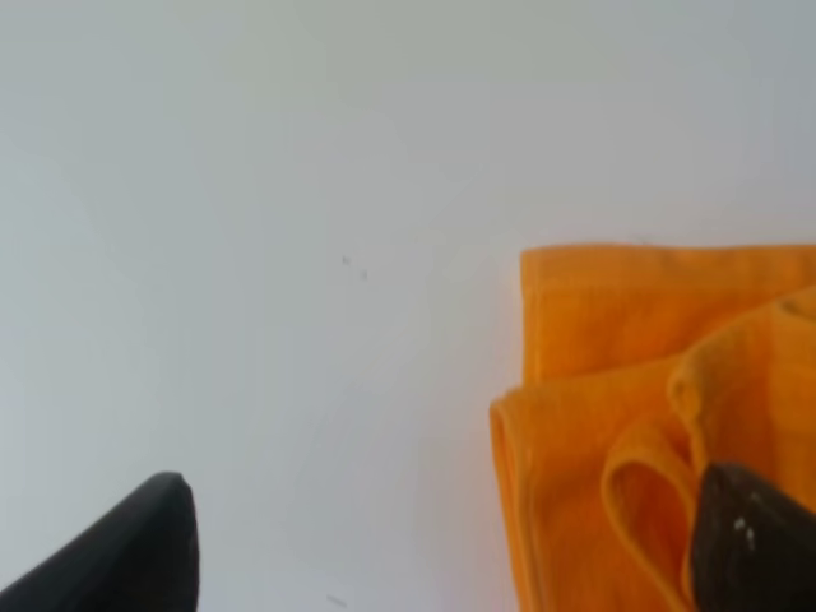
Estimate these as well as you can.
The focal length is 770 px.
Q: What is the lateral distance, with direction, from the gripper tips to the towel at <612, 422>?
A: Right by 6.0 centimetres.
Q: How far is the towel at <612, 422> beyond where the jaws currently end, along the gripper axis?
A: 11.0 centimetres.
